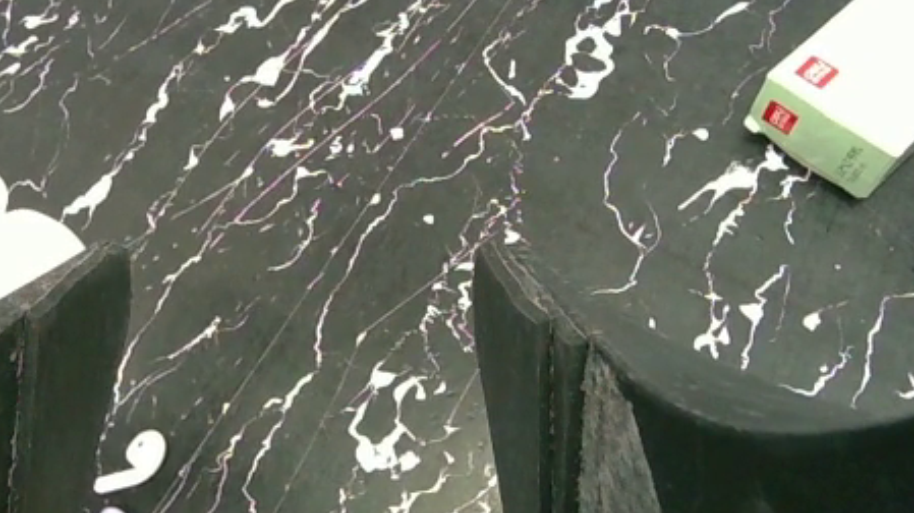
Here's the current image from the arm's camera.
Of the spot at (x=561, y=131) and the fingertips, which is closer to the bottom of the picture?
The fingertips are nearer the bottom of the picture than the spot at (x=561, y=131).
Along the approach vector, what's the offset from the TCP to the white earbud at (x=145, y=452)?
Around 35 mm forward.
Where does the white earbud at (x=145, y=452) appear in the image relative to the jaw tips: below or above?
The white earbud at (x=145, y=452) appears below the jaw tips in the image.
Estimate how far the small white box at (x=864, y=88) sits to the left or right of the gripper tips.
Approximately 212 mm to the right.
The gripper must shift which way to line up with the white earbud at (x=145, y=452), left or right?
Looks like left.
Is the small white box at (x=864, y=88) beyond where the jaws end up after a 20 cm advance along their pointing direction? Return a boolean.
False
